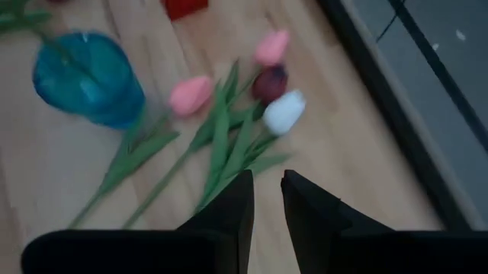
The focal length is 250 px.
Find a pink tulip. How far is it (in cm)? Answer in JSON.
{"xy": [192, 91], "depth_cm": 24.3}
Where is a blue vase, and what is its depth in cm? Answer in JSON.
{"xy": [87, 84], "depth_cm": 17.7}
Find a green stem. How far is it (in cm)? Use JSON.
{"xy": [165, 181], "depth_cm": 24.4}
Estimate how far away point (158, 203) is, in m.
0.239
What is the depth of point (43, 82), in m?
0.172
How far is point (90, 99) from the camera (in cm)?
18.2
